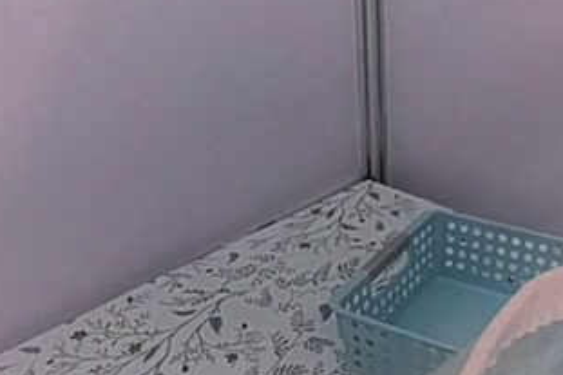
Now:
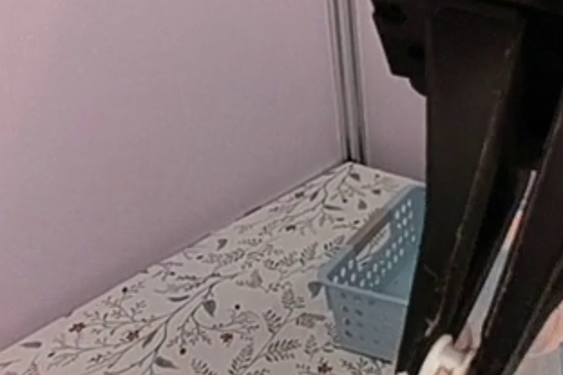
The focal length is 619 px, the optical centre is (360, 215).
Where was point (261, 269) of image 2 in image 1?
[272, 287]
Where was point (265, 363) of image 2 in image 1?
out of view
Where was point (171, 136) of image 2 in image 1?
[186, 144]
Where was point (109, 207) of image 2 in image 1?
[119, 213]
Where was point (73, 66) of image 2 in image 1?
[89, 66]
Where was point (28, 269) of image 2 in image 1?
[31, 272]
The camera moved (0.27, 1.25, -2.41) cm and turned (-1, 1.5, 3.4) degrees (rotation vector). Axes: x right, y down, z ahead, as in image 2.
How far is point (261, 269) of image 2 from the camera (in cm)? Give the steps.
Match in image 1: (272, 287)
Lens distortion: small
Without the rotation = (272, 287) rotated by (1, -1.5, -3.4) degrees = (260, 282)
Parallax in y = 282 - 269 = 13 px
Pixels from centre = 282 - 215 = 67 px
Depth = (focal length · move down - pixels from centre · move ahead) / parallax = (619 · 1.25 - 67 · (-2.41)) / 13 = (773.75 - (-161.47)) / 13 = 935.22 / 13 = 71.9 cm
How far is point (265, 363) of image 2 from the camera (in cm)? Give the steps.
Match in image 1: out of view, so can't triangulate
Depth ≈ 57.4 cm
